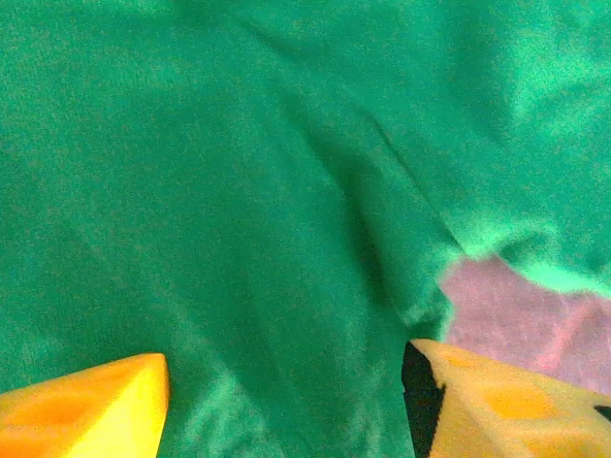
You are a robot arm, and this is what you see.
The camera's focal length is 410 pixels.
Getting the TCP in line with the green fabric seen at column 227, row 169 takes 0.5 inches left and 1.6 inches up.
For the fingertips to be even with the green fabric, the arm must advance 0.7 inches.
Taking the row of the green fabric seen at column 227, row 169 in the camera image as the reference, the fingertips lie below it.
